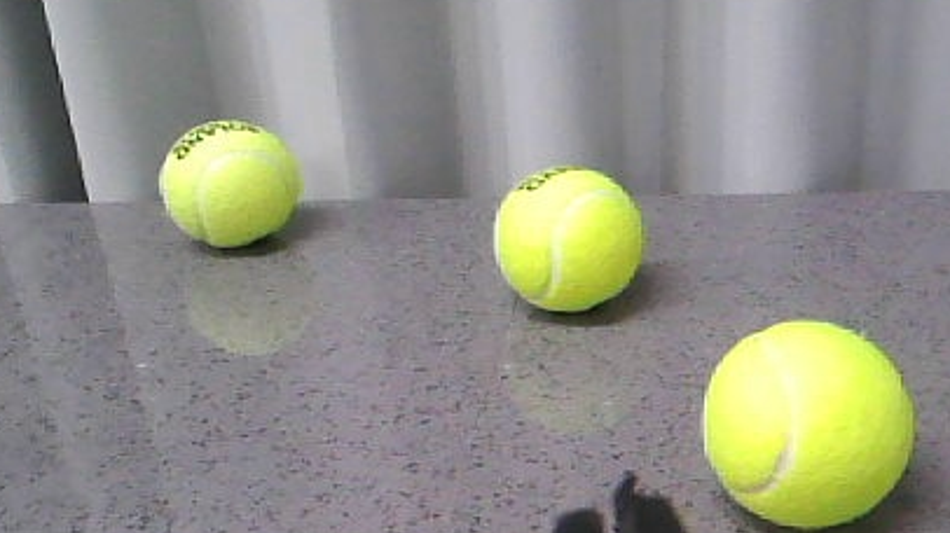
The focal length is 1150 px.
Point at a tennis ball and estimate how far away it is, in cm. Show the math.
Position in the image: (808, 412)
Edges: (703, 424), (913, 424)
Span in pixels = 913 − 703 = 210 px
Physical span ≈ 6.6 cm
Depth = focal length × physical span ÷ span in pixels = 1150 × 6.6 ÷ 210 = 36.1 cm
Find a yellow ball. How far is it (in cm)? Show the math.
Position in the image: (569, 230)
Edges: (516, 187), (620, 291)
Span in pixels = √((620 − 516)² + (291 − 187)²) = 147 px
Physical span ≈ 6.7 cm
Depth = focal length × physical span ÷ span in pixels = 1150 × 6.7 ÷ 147 = 52.4 cm
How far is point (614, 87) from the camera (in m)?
0.679
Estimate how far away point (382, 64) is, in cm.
66.6
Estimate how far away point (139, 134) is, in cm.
68.1
